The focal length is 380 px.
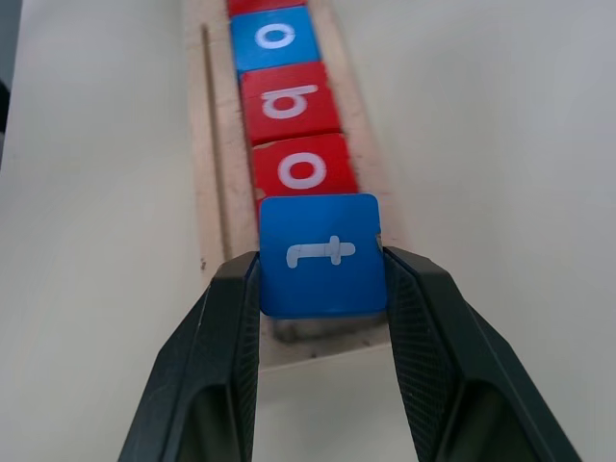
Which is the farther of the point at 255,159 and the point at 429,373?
the point at 255,159

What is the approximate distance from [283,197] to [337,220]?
0.052 feet

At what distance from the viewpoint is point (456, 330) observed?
6.4 centimetres

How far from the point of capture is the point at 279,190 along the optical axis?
112 mm

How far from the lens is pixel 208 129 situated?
0.128 meters

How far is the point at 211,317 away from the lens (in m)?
0.067

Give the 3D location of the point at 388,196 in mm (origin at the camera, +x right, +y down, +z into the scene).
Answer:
(28, -11, 125)

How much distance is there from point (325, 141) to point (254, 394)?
2.95 inches

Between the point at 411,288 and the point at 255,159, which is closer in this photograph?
the point at 411,288

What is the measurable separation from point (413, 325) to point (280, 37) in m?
0.112

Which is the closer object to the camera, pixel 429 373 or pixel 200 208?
pixel 429 373

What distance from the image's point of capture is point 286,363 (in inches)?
4.09

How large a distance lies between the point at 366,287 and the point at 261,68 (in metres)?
0.085

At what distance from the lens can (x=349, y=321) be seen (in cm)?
10.4

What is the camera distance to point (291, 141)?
11.9 centimetres

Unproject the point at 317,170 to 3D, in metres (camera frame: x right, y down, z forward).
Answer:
(0.004, -0.018, 0.114)

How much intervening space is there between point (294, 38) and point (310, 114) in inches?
1.39

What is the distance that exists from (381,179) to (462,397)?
7.8 cm

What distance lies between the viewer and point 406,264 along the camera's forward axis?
3.18 inches

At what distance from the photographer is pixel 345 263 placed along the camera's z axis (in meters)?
0.095

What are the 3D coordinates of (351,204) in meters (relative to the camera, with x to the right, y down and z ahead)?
(0.013, -0.007, 0.101)
